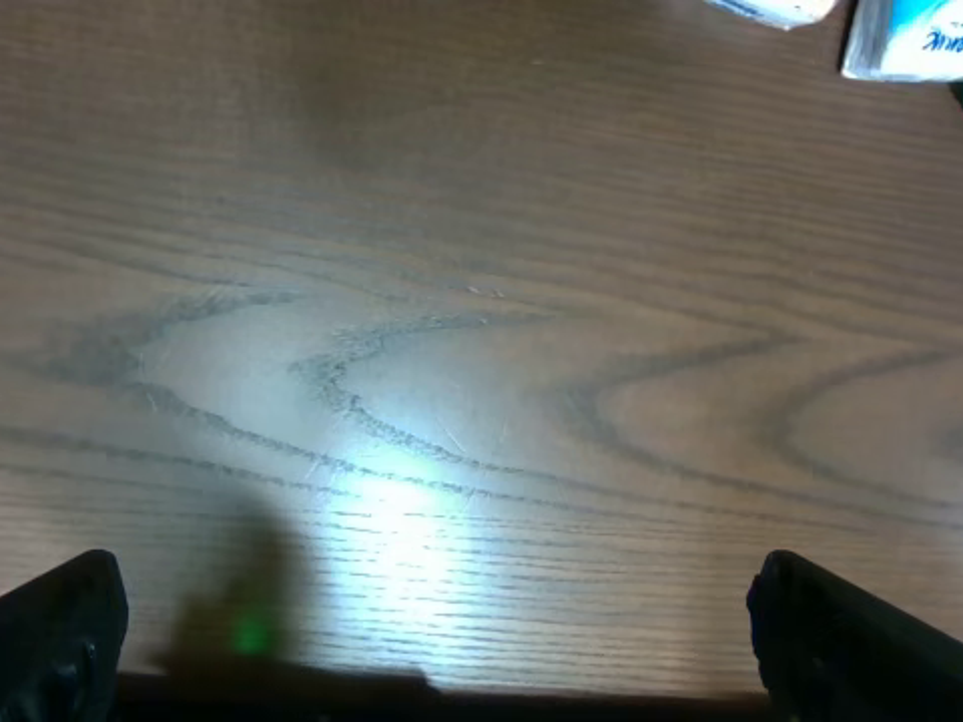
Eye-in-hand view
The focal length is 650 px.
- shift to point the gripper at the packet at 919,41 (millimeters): right: 175, then up: 74
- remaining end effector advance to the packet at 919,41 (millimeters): 188
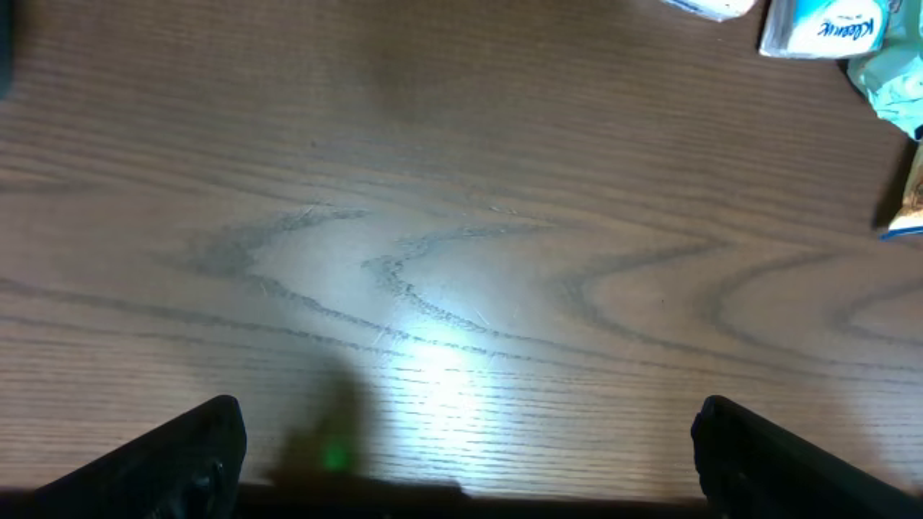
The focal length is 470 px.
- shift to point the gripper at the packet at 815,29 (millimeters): right: 175, then up: 74
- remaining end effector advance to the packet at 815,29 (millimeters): 188
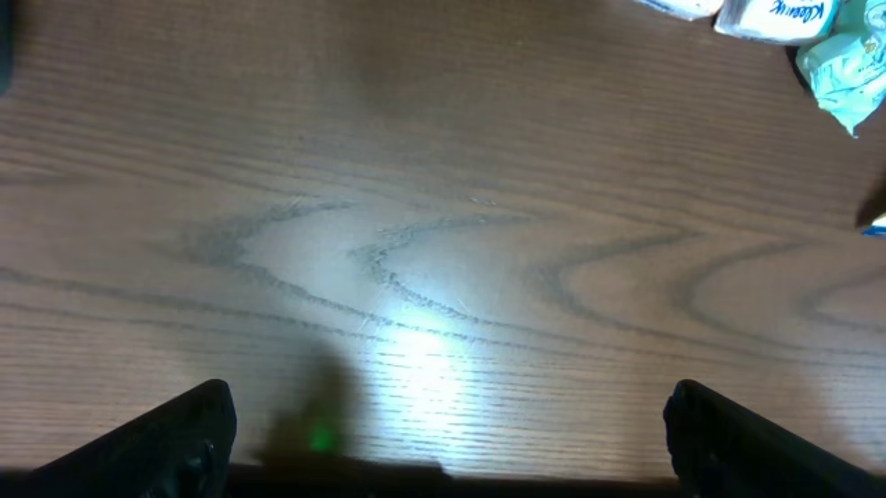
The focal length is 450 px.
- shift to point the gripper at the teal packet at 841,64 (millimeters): right: 213, then up: 56
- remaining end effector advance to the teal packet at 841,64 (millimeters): 189
